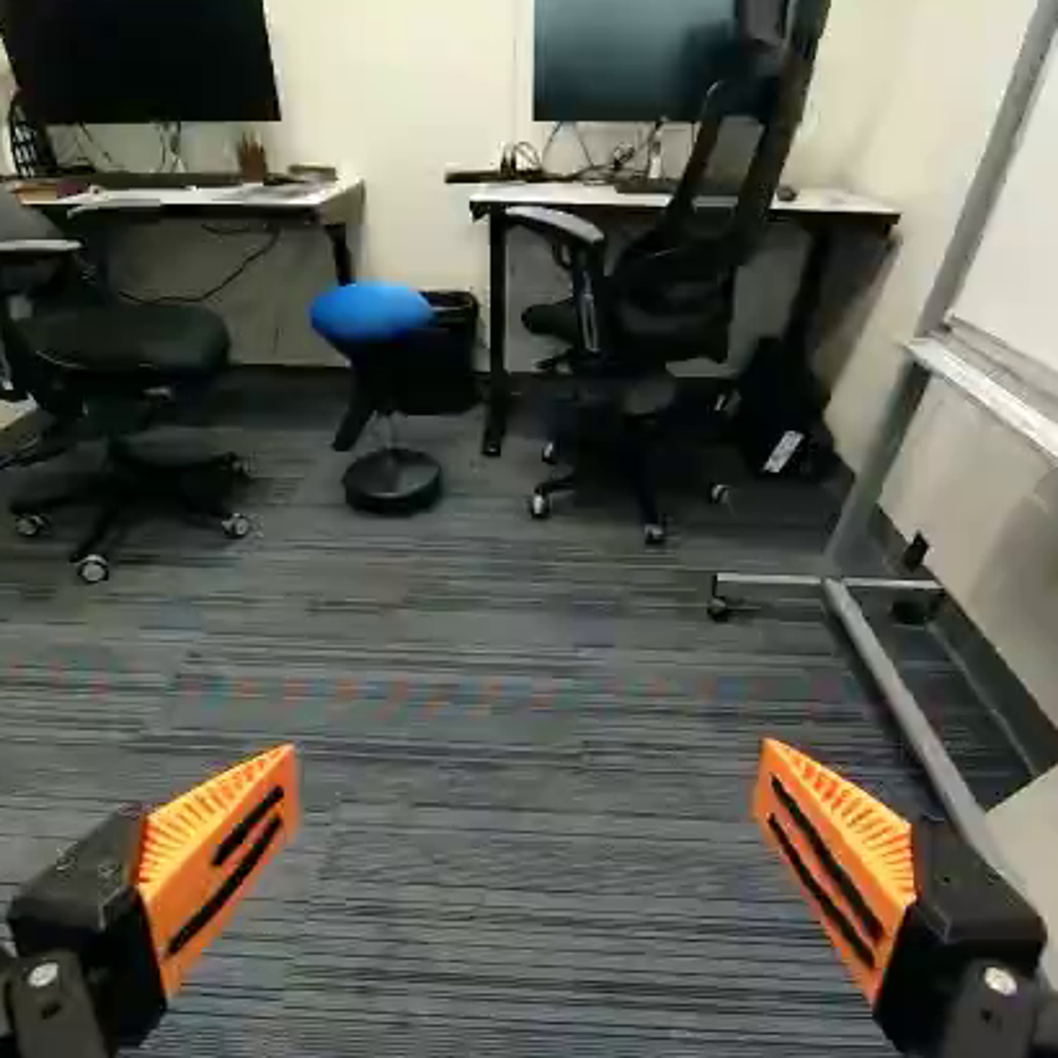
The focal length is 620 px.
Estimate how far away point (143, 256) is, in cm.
238.4
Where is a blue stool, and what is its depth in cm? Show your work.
Pixel: (372, 323)
Edges: (369, 281), (383, 511)
Size in pixels = √((383 - 369)² + (511 - 281)²) = 230 px
Real size ≈ 61.5 cm
Depth = focal length × real size / size in pixels = 620 × 61.5 / 230 = 165.8 cm
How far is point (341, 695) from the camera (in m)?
1.356
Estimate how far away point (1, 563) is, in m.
1.694
